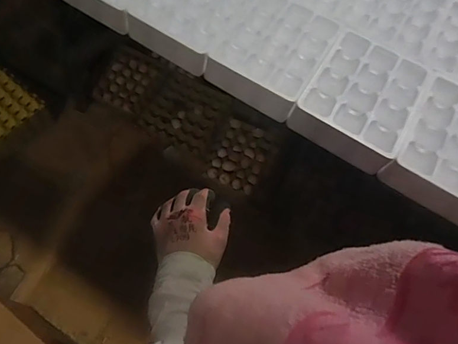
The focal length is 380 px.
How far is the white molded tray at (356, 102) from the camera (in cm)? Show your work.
Edges: (392, 52), (332, 153)
Actual size ≈ 22.1 cm
Size in pixels = √((392 - 332)² + (153 - 52)²) = 117 px
Distance = focal length · actual size / size in pixels = 380 · 22.1 / 117 = 71.8 cm
